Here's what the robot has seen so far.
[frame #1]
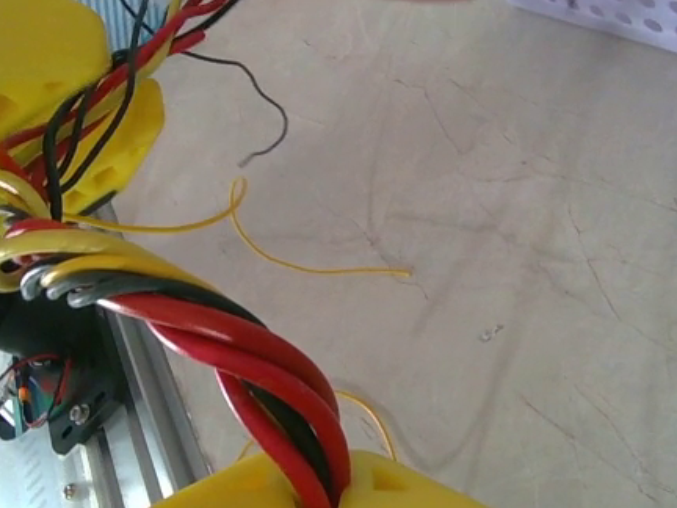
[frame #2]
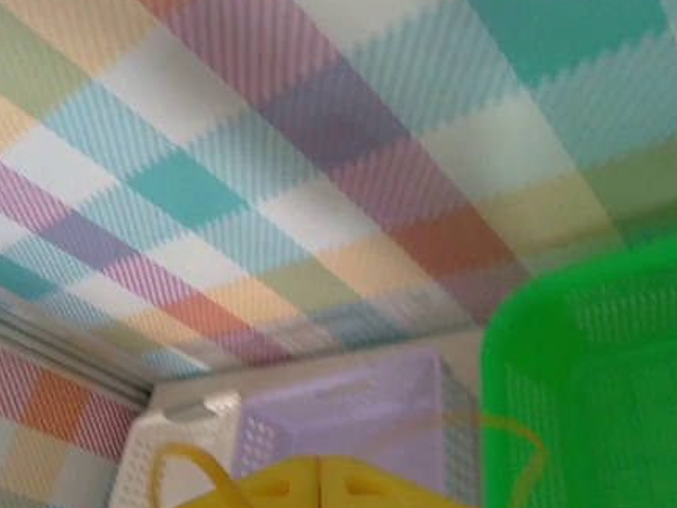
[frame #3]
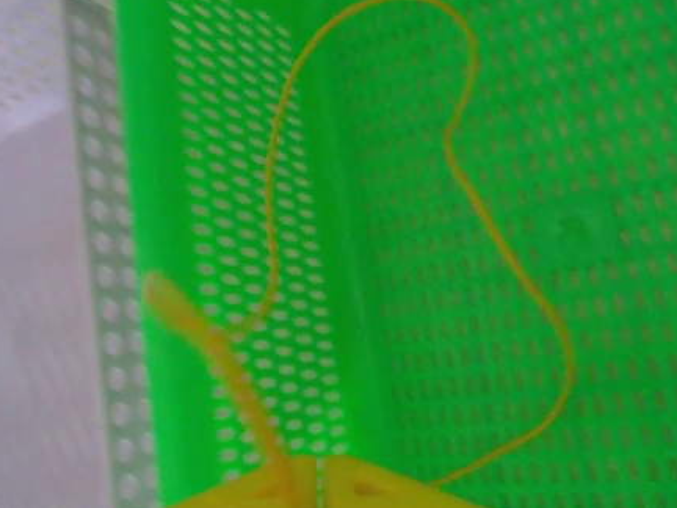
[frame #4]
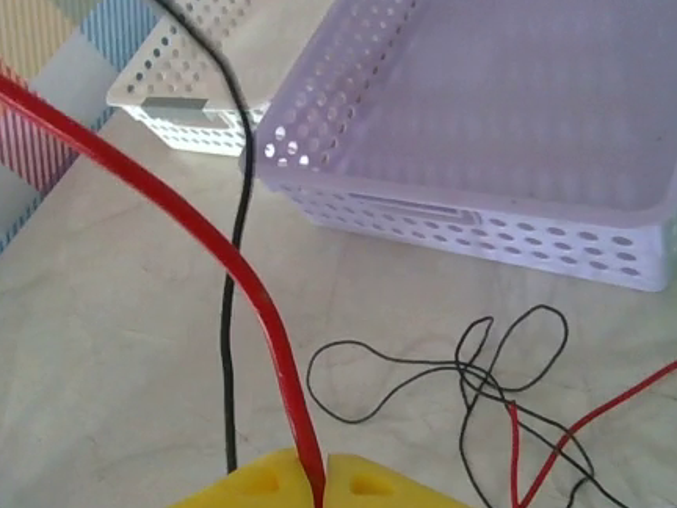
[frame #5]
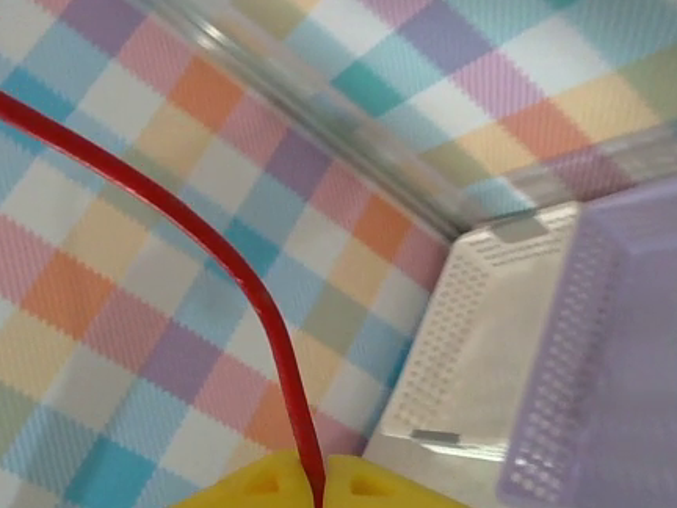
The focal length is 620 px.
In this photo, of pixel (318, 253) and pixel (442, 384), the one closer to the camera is pixel (442, 384).
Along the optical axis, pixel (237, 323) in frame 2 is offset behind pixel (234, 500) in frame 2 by 69.8 cm.
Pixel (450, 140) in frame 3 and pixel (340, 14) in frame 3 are 8.0 cm apart.
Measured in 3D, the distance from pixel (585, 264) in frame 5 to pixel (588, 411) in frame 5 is 15.3 cm.
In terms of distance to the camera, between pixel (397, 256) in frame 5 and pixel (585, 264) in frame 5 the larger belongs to pixel (397, 256) in frame 5.
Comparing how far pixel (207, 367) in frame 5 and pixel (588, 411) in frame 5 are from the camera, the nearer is pixel (588, 411) in frame 5.
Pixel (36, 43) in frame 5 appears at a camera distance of 79.6 cm.
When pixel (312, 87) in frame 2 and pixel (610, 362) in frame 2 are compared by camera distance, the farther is pixel (610, 362) in frame 2.
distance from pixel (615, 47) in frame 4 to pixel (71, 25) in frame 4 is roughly 57.6 cm
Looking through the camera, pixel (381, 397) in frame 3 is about 26.6 cm away.
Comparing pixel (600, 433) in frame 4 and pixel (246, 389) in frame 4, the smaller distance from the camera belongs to pixel (600, 433) in frame 4.
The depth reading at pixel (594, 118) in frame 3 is 23.7 cm.
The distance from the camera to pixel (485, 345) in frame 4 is 34.4 cm.
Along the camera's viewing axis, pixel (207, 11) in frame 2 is 39.7 cm out.
